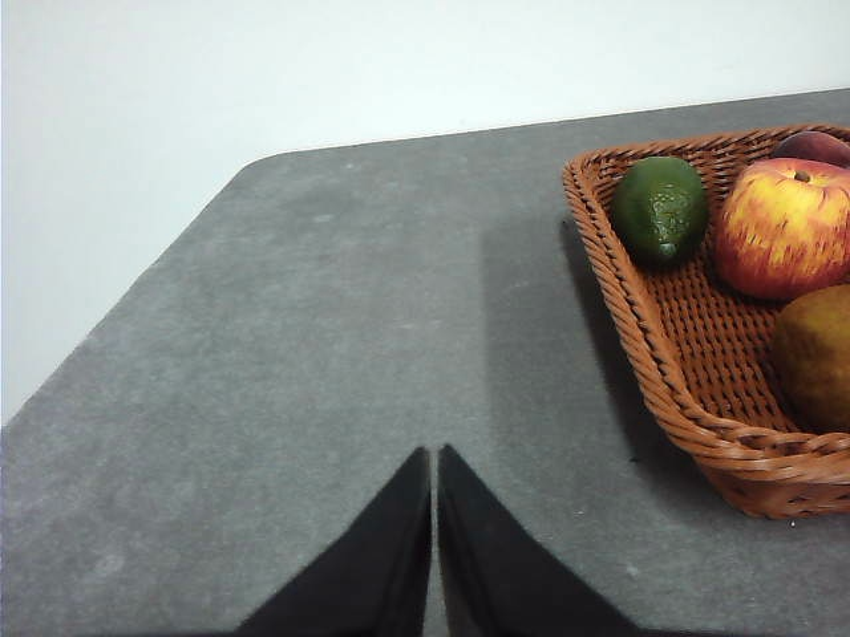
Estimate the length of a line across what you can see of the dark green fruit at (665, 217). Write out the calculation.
Physical size ≈ 6.9 cm
Opposite edges: (633, 164), (690, 256)
Size in the image = √((690 - 633)² + (256 - 164)²) = 108 px
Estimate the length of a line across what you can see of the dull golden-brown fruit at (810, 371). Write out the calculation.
Physical size ≈ 5.7 cm
Opposite edges: (810, 292), (810, 425)
Size in the image = 425 - 292 = 133 px
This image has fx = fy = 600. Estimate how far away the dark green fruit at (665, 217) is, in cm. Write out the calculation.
Distance from the camera = focal length × physical size / size in the image = 600 × 6.9 / 108 = 38.3 cm
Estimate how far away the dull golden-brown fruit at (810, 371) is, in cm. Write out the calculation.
Distance from the camera = focal length × physical size / size in the image = 600 × 5.7 / 133 = 25.7 cm
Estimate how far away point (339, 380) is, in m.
0.342
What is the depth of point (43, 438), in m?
0.332
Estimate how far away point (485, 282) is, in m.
0.414
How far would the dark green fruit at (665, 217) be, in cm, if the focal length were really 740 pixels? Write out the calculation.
Distance from the camera = focal length × physical size / size in the image = 740 × 6.9 / 108 = 47.3 cm
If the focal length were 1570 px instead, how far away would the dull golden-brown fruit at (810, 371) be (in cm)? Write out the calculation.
Distance from the camera = focal length × physical size / size in the image = 1570 × 5.7 / 133 = 67.3 cm
